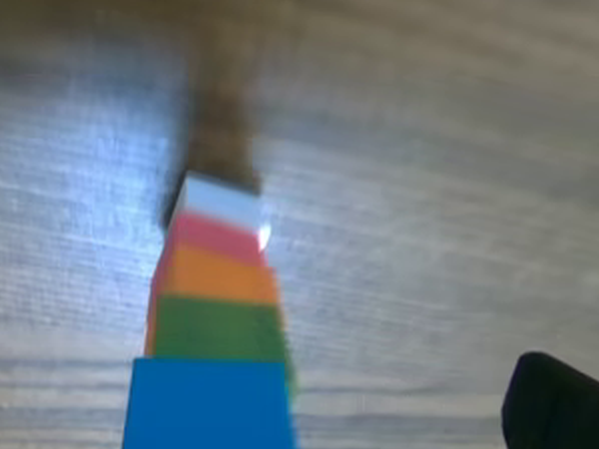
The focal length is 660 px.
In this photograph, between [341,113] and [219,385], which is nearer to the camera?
[219,385]

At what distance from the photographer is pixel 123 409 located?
9.35 inches

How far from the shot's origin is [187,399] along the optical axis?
0.109m

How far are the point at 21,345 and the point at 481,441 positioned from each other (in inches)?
6.90

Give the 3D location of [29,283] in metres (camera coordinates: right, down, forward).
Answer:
(-0.092, 0.020, 0.212)

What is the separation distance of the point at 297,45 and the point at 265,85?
15mm

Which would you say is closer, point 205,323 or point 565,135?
point 205,323

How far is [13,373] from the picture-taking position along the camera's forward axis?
22.5 cm

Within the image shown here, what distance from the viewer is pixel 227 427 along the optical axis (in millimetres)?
104

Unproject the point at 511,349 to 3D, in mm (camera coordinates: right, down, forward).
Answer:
(74, 44, 251)

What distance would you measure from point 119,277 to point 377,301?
89mm

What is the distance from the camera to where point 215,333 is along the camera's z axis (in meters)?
0.129

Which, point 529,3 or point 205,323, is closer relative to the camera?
point 205,323

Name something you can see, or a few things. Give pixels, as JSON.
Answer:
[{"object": "blue cube", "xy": [211, 439]}]

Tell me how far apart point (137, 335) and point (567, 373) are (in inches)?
6.40

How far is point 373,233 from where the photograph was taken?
0.224 meters

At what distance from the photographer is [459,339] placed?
0.246m

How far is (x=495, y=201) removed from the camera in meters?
0.227
